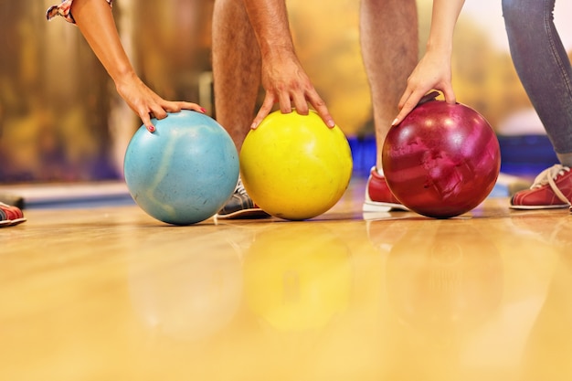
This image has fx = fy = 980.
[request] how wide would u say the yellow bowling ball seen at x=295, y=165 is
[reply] Something like 21 cm.
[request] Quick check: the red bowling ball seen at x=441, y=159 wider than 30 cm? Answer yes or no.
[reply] No.
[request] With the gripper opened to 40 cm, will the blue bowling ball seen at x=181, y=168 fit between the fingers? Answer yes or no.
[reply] Yes.
